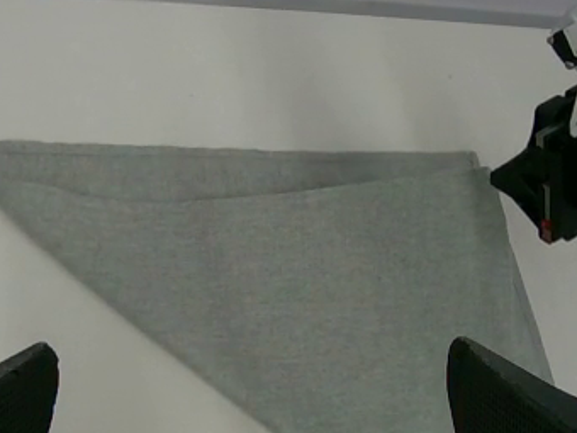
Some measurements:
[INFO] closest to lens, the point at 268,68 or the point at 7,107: the point at 7,107
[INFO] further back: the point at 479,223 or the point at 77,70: the point at 479,223
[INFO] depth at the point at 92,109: 55.8 centimeters
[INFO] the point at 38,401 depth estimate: 12.9 centimeters
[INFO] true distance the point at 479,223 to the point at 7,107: 44.9 centimeters
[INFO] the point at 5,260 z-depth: 47.7 centimeters
